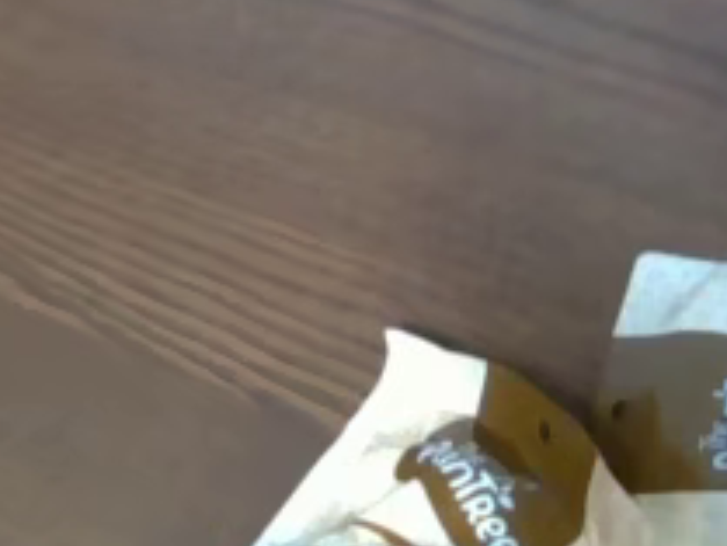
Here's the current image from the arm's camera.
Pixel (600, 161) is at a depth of 19.6 inches.
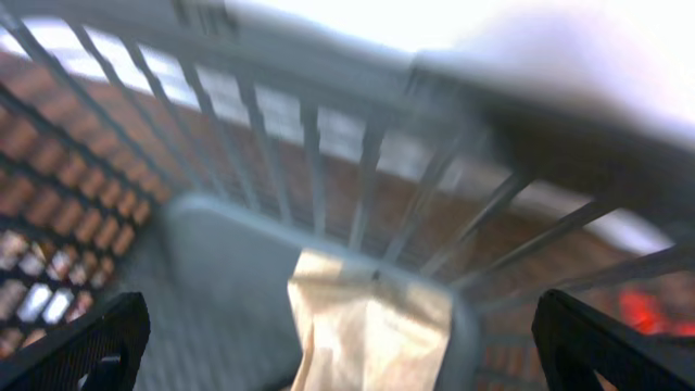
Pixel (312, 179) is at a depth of 10.1 inches.
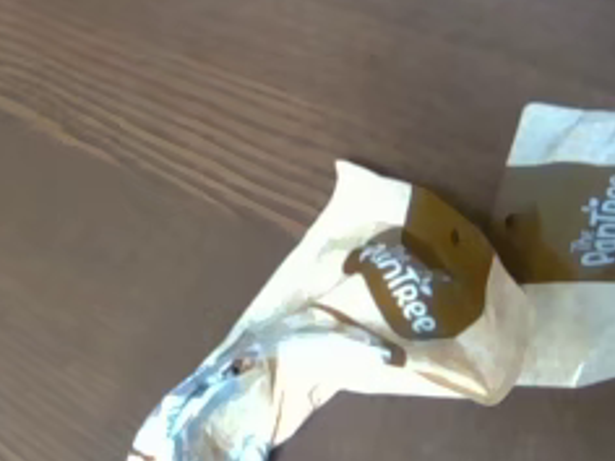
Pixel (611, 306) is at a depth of 15.0 inches.
